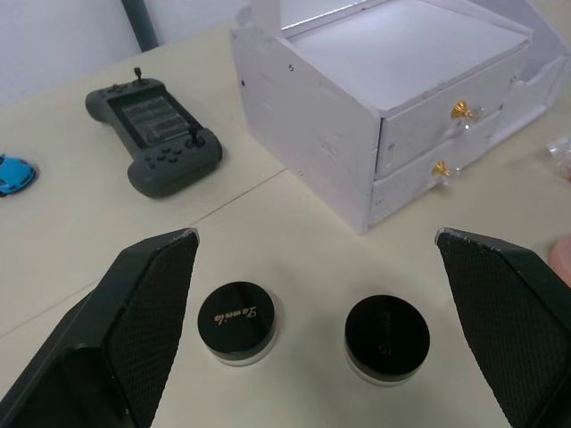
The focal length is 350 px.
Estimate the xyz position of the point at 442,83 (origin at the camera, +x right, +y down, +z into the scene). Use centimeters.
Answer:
(10.3, -8.4, 23.2)

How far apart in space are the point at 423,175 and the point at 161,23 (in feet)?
2.16

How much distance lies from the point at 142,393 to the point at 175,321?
1.9 centimetres

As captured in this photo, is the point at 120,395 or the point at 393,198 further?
the point at 393,198

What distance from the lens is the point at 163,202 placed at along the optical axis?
346mm

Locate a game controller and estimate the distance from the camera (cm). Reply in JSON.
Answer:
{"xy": [161, 137], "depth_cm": 36.0}

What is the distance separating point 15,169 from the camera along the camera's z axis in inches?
14.38

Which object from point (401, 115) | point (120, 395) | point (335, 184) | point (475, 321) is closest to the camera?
point (120, 395)

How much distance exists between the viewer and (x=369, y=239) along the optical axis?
1.001ft

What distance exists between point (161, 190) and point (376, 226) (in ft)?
0.66

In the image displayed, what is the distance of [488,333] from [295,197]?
10.80 inches

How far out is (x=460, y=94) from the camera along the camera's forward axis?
9.69 inches

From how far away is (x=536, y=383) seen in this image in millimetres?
61

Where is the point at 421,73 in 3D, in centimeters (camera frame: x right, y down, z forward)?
(9.8, -9.9, 25.3)

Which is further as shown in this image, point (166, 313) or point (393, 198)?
point (393, 198)

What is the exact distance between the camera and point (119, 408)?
61mm

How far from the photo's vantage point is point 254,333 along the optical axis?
233 mm

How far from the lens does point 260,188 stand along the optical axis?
14.00 inches
